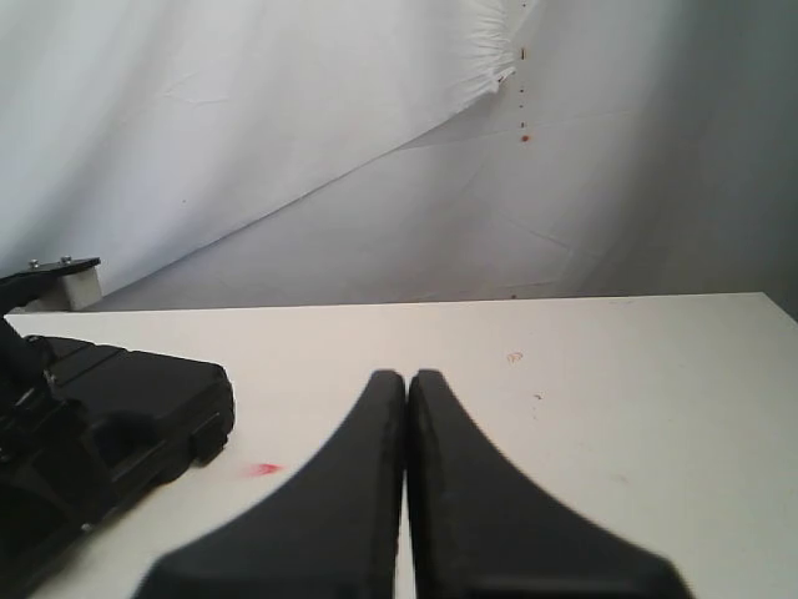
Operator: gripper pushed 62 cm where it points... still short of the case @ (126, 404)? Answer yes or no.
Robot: no
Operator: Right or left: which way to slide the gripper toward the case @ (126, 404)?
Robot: left
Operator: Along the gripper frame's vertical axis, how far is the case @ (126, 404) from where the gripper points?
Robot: down: 16.6 cm
